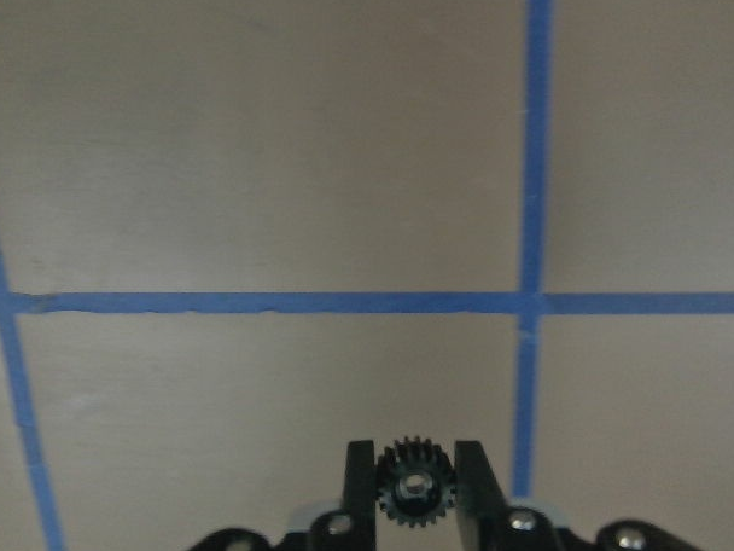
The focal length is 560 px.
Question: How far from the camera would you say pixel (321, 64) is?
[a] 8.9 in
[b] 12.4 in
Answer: [a] 8.9 in

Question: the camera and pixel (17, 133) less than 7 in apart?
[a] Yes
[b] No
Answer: [b] No

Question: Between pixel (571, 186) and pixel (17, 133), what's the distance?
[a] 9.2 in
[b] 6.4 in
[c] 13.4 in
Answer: [a] 9.2 in

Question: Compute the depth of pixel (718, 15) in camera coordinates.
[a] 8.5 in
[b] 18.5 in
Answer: [a] 8.5 in

